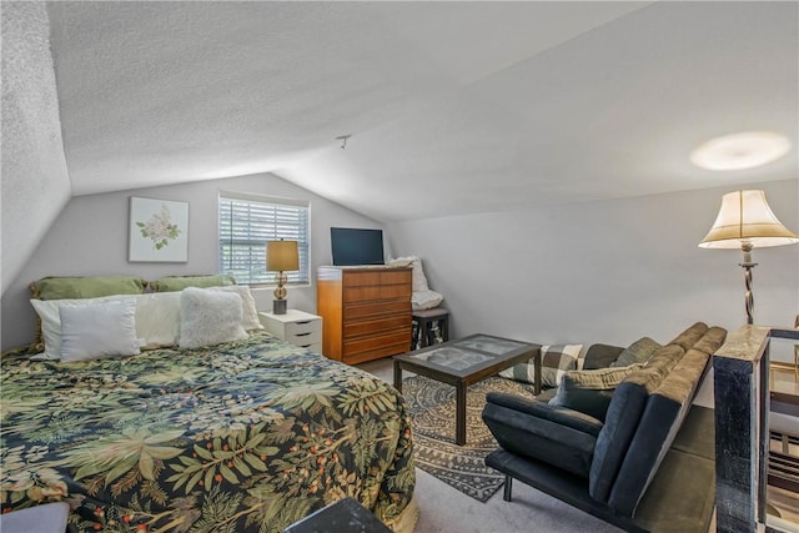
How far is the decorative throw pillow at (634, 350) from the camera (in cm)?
202.2
